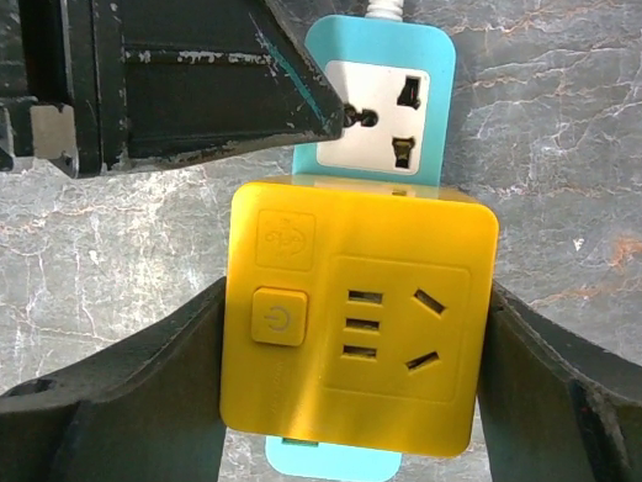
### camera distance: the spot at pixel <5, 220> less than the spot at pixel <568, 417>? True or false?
false

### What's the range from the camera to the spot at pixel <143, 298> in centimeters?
21.8

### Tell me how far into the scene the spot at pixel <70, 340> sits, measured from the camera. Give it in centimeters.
22.3

